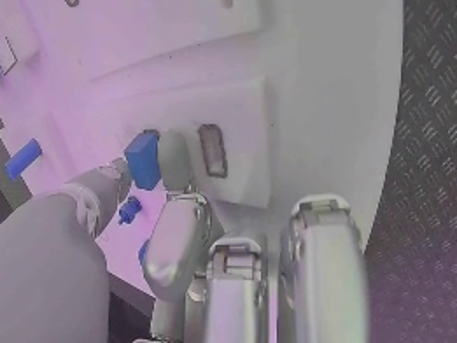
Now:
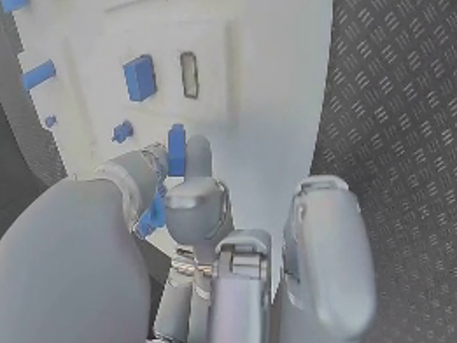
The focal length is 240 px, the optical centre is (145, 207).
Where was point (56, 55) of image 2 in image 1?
[40, 133]
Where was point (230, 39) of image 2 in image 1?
[267, 102]
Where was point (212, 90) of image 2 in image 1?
[246, 165]
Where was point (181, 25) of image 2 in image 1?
[197, 91]
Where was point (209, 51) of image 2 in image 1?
[239, 120]
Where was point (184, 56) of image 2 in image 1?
[204, 130]
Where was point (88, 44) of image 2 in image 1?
[75, 120]
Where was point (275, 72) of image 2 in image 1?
[329, 138]
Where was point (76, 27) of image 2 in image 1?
[57, 101]
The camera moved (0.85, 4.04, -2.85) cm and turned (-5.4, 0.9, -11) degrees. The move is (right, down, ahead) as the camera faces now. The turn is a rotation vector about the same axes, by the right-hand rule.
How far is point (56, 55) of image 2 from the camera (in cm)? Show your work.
In image 1: (40, 133)
Lens distortion: too large to triangulate
Depth ≈ 23.0 cm
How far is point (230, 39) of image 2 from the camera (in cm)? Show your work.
In image 1: (267, 102)
Lens distortion: too large to triangulate
Depth ≈ 11.1 cm
